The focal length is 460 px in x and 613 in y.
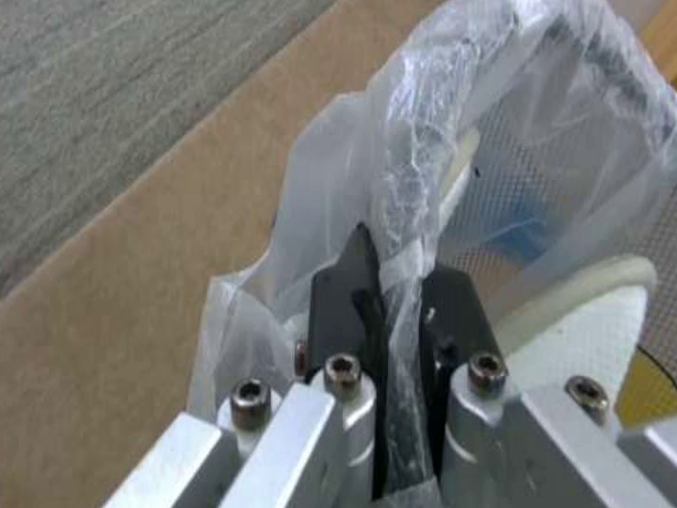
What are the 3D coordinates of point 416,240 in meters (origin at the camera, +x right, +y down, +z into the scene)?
(0.019, -0.002, 0.111)

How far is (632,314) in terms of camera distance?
0.160 m

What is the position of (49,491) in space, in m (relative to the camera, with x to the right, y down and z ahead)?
(-0.242, 0.150, 0.376)

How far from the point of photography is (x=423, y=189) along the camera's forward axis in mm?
111

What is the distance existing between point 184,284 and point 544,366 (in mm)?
424

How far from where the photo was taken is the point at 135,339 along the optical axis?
0.458m

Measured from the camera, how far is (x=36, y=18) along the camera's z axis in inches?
22.93

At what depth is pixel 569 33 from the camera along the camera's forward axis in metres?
0.147

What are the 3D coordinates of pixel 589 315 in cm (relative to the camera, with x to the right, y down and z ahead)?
(9.0, 1.6, 16.1)

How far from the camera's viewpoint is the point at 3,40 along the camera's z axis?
1.802 feet

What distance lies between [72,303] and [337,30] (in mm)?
580

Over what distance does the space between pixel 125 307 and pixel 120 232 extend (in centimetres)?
7.1

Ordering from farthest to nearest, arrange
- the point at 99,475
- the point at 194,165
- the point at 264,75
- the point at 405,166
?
1. the point at 264,75
2. the point at 194,165
3. the point at 99,475
4. the point at 405,166

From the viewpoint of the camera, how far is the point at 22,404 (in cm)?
39.5

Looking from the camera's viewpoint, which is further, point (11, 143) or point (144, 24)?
point (144, 24)

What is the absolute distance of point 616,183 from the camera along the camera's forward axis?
0.186 meters

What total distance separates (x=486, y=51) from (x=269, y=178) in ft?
1.680

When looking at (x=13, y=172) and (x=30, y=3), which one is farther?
(x=30, y=3)

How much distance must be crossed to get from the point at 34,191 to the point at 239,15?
15.46 inches

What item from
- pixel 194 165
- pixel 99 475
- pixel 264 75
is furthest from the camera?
pixel 264 75

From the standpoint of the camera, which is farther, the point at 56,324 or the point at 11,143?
the point at 11,143

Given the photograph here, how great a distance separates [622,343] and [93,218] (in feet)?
1.647

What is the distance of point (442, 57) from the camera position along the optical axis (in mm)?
119
